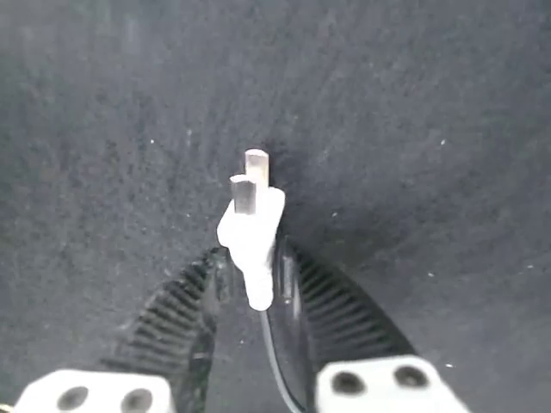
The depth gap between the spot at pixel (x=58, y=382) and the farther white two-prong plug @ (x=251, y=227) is 34 mm.
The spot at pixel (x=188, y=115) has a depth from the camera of 104 mm.
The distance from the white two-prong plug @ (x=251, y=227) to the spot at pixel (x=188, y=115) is 35 mm.
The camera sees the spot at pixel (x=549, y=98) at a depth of 98 mm.
